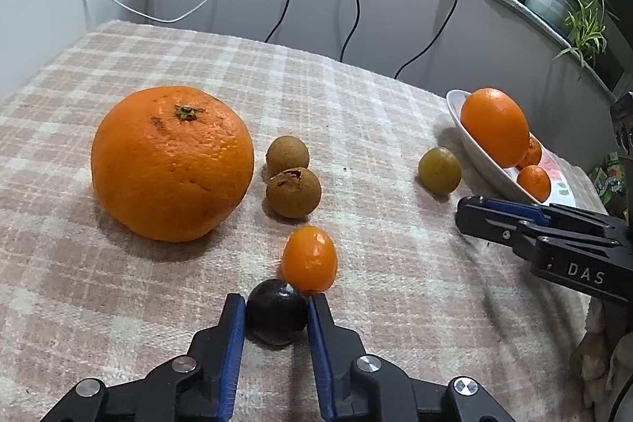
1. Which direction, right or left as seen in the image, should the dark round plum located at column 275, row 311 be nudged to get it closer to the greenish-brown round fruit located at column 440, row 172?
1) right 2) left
1)
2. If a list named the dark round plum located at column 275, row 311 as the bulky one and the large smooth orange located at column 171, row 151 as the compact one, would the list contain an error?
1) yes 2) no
1)
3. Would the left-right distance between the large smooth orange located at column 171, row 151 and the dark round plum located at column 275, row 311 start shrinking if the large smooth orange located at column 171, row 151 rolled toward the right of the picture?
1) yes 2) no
1)
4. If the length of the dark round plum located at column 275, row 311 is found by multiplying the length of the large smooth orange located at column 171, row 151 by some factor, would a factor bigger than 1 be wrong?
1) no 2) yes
2)
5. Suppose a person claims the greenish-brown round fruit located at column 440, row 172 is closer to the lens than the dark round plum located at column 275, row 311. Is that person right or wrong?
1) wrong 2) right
1)
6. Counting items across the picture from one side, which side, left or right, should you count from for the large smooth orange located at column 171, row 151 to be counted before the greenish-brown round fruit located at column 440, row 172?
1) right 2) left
2)
